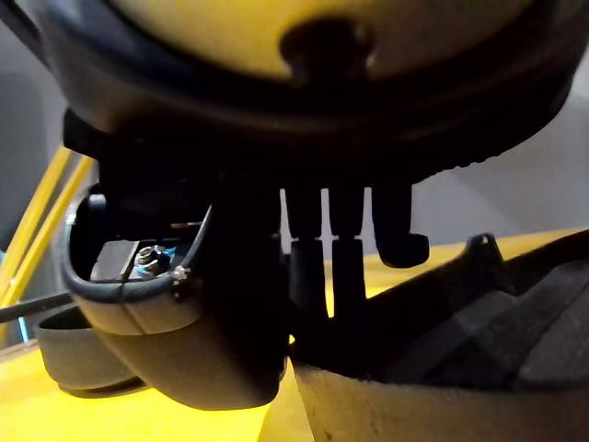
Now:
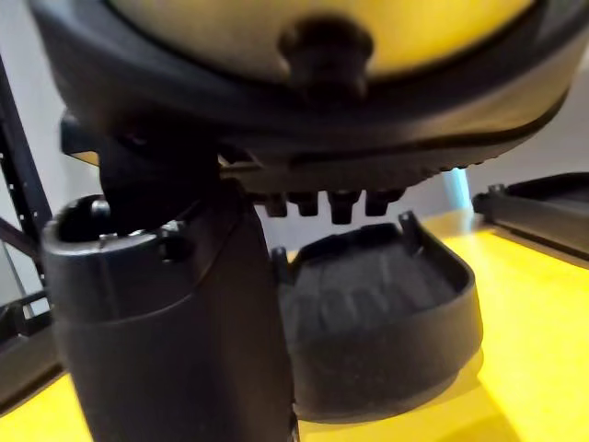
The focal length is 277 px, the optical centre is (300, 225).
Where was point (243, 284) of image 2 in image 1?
on the gripper
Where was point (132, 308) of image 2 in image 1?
moved
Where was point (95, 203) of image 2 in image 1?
on the gripper
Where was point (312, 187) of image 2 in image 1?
on the gripper
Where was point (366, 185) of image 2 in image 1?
on the gripper
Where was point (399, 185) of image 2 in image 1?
on the gripper
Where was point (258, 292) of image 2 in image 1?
on the gripper
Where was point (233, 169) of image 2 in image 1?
on the gripper
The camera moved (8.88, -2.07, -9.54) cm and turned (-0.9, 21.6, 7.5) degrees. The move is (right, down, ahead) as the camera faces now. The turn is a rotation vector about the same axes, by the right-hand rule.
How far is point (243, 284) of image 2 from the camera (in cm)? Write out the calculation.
Same point in image 1: it moves with the camera, so can't triangulate
Depth by eye ≈ 6.7 cm
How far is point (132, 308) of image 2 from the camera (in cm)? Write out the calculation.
Same point in image 1: it moved, so can't triangulate
Depth by eye ≈ 5.2 cm
